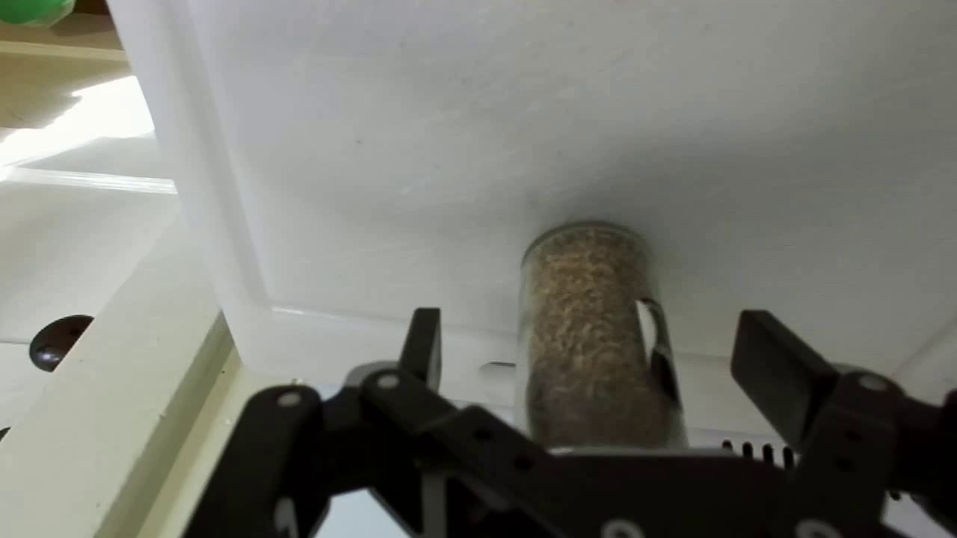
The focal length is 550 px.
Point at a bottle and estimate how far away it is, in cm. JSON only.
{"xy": [594, 336], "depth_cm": 13.5}
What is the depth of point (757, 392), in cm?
14.6
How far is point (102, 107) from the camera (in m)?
0.89
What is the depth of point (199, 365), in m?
0.39
